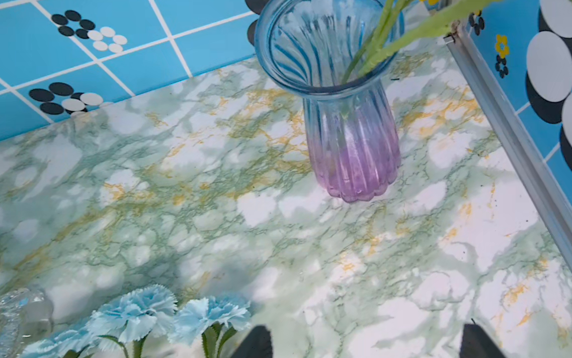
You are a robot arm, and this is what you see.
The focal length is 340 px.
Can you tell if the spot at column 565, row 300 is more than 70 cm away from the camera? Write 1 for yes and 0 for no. 0
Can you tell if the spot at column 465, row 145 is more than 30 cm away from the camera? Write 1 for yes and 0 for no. 1
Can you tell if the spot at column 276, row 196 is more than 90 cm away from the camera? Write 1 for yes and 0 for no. 0
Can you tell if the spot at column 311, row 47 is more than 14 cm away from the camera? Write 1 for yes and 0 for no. 1
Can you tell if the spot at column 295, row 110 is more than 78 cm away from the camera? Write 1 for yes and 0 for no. 0
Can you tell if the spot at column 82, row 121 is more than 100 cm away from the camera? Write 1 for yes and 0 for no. 0
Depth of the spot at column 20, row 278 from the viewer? 47 cm
